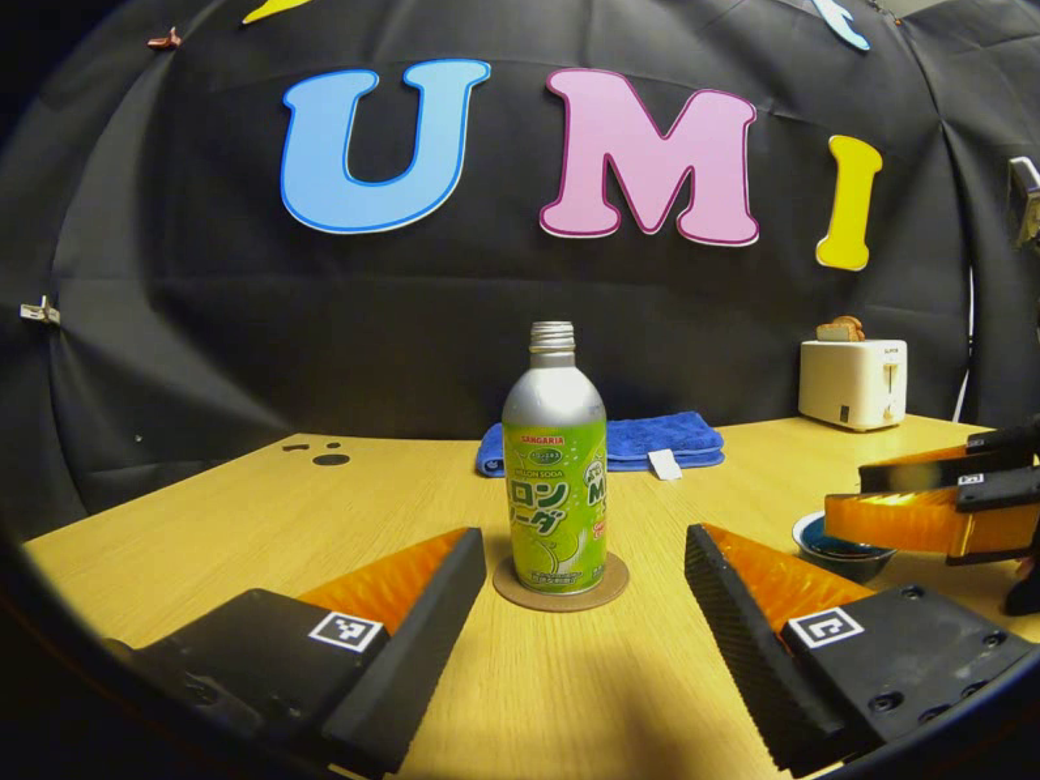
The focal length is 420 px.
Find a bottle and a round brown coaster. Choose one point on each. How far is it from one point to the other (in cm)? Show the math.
Bottle: at (557, 409), depth ≈ 22.7 cm
Round brown coaster: at (545, 602), depth ≈ 22.1 cm
Offset in the image plane ≈ 15.0 cm
Depth offset = 22.7 − 22.1 = 0.6 cm
Straight-line distance = √(offset in the image plane² + depth offset²) = √(15.0² + 0.6²) = 15.0 cm
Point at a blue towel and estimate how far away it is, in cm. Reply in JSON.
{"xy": [678, 433], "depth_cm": 56.2}
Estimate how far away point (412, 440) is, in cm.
59.8
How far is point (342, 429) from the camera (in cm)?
57.2
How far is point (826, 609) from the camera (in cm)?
7.1
